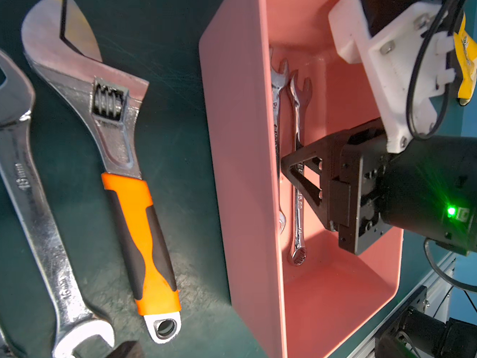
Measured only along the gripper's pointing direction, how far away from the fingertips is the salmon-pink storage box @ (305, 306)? Roughly 3.8 in.
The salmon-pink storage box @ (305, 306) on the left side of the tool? No.
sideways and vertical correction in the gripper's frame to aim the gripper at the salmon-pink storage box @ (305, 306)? 1.6 in to the right and 4.0 in down.
